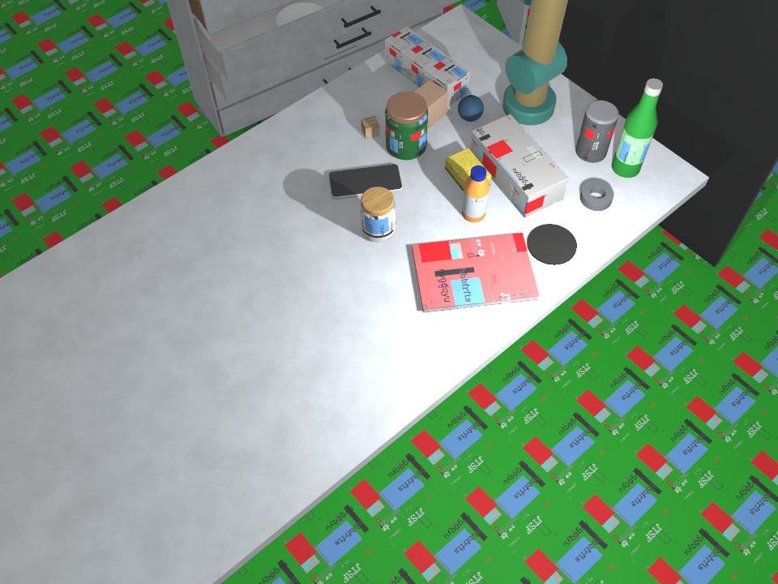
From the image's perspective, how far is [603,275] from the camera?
2.354 metres

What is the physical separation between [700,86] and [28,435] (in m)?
1.710

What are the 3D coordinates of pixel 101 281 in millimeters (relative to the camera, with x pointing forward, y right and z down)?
(1574, -555, -20)

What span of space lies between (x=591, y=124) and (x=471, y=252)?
36.2cm

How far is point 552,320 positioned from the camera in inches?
89.50

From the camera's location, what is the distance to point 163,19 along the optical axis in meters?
2.989

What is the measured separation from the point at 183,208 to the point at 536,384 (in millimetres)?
1040

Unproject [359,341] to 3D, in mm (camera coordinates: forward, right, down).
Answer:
(1496, -54, 91)

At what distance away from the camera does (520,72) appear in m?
1.690

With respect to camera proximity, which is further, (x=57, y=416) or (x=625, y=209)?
(x=625, y=209)

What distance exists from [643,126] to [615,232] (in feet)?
0.690

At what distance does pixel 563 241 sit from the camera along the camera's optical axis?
1610 mm

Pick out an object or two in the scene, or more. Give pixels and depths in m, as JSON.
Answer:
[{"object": "phone", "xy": [364, 180], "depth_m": 1.695}, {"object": "can", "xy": [596, 131], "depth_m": 1.645}]

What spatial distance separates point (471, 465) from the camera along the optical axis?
2046 mm

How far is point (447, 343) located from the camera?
1.492 m

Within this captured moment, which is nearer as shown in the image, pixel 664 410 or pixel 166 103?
pixel 664 410

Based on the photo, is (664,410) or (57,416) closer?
(57,416)

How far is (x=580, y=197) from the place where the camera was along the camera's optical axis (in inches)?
65.68
